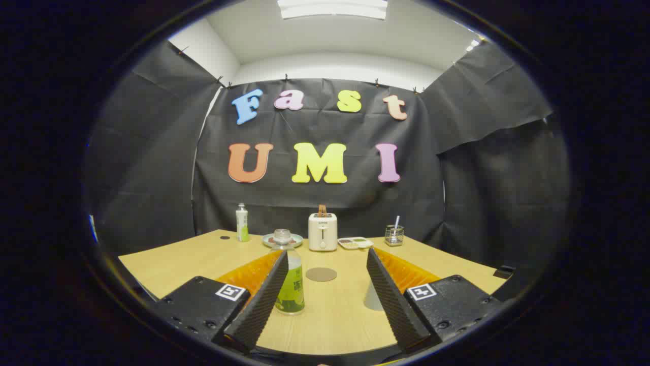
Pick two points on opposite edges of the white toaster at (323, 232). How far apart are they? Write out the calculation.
True span ~ 11.9 cm
Opposite edges: (308, 232), (337, 232)
Apparent span = 337 - 308 = 29 px
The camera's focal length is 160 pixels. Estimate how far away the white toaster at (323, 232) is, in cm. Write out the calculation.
Distance from the camera = focal length * true span / apparent span = 160 * 11.9 / 29 = 65.7 cm
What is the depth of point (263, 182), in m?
0.925
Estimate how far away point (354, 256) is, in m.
0.566
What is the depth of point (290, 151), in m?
0.982
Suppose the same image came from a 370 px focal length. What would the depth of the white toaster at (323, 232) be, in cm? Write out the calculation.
Distance from the camera = focal length * true span / apparent span = 370 * 11.9 / 29 = 151.8 cm
